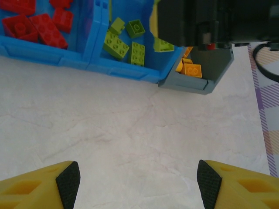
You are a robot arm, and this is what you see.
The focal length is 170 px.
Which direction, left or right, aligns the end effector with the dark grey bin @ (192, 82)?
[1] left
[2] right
2
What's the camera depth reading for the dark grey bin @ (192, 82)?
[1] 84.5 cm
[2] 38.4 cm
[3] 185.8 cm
2
